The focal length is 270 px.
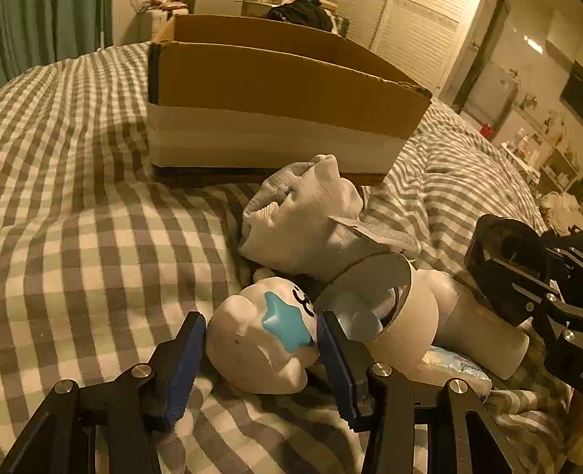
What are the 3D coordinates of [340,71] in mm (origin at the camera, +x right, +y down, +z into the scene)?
(35, -108, 154)

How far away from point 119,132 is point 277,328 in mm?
272

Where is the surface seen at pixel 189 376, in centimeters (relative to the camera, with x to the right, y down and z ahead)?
(-3.4, 4.8, 8.0)

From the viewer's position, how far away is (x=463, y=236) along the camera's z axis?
0.673ft

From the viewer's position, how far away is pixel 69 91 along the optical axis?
23.3 centimetres

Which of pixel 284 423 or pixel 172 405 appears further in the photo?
pixel 284 423

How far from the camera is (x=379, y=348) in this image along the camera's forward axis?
0.11 metres

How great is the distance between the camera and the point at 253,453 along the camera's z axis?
0.249 feet

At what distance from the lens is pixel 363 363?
0.08m

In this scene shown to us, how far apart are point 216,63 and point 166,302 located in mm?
132

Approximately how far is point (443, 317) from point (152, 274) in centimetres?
16.4

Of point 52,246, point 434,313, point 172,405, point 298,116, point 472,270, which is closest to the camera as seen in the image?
point 172,405

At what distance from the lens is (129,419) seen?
0.05m

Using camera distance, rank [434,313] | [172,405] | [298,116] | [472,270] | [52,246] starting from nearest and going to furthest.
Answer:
[172,405] < [52,246] < [434,313] < [472,270] < [298,116]

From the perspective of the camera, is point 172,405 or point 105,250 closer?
point 172,405

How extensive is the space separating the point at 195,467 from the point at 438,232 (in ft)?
0.80

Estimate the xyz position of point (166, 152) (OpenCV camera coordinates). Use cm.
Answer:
(-8.3, -5.8, 16.4)

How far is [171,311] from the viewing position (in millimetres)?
116

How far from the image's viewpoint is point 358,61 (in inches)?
10.46

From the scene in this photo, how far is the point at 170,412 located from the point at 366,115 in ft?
0.69

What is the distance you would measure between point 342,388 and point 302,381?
0.03m

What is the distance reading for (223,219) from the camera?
16.5 cm
